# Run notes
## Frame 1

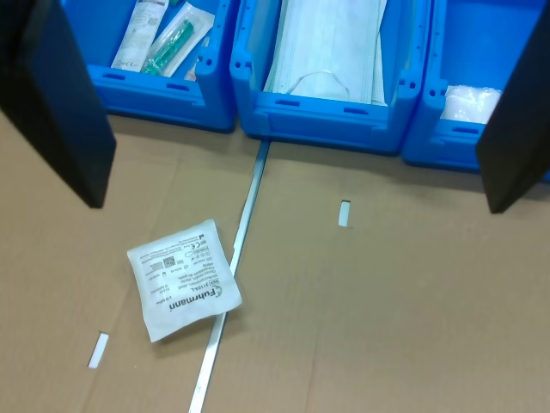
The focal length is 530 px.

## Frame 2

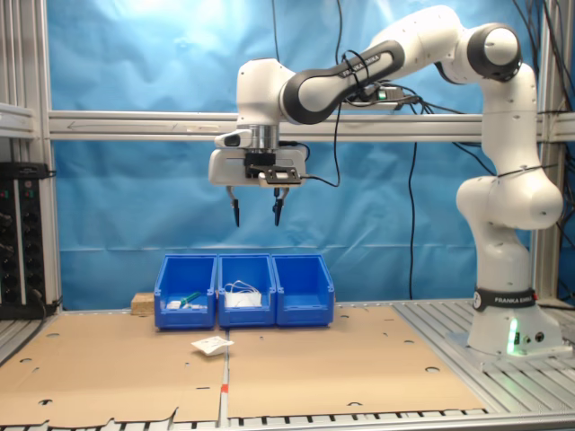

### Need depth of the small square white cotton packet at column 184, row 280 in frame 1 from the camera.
40.9 cm.

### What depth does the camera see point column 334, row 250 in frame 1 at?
45.2 cm.

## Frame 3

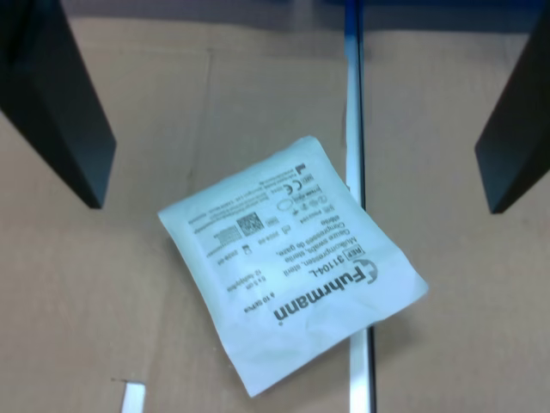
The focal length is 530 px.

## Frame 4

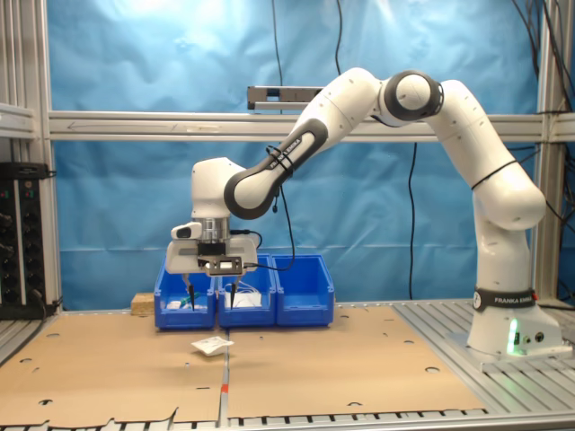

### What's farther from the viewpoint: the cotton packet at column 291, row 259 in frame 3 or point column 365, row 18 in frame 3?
Point column 365, row 18 in frame 3.

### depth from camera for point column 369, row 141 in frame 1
47.9 cm.

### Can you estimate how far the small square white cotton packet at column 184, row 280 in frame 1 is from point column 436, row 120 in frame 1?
23.1 cm.

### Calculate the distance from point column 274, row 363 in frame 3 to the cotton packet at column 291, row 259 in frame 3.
3.8 cm.

